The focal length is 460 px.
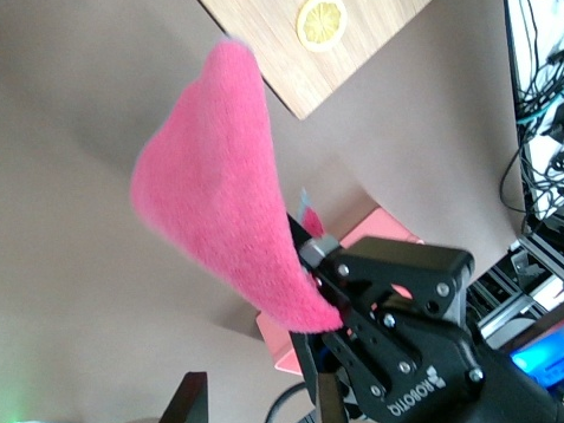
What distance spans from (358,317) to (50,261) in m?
0.48

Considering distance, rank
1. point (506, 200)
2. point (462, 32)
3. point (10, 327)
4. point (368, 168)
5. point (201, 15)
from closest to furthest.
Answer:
1. point (201, 15)
2. point (10, 327)
3. point (462, 32)
4. point (368, 168)
5. point (506, 200)

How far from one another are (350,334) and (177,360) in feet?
2.33

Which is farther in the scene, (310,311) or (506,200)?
(506,200)

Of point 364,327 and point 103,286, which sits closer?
point 364,327

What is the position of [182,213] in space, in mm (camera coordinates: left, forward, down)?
(45, 210, 1)

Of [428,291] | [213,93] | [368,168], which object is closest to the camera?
[428,291]

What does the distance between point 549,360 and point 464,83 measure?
565mm

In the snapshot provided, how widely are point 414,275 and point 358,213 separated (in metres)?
0.65

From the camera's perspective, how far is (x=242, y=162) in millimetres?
188

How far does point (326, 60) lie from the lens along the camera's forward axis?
1.826 ft

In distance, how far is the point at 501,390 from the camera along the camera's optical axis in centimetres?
17.2

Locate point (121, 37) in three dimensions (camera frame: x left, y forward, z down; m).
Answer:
(0.149, 0.432, -0.162)

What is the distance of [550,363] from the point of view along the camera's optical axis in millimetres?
262

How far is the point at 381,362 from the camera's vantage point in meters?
0.18

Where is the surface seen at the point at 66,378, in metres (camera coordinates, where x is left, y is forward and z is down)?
(0.335, 0.708, 0.261)

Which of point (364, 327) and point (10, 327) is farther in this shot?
point (10, 327)

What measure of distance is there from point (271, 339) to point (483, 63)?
1.870 feet

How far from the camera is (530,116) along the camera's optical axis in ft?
2.94

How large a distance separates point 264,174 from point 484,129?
2.535 feet

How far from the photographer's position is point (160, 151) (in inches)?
9.26

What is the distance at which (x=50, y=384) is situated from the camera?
2.288ft

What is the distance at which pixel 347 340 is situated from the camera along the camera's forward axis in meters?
0.19
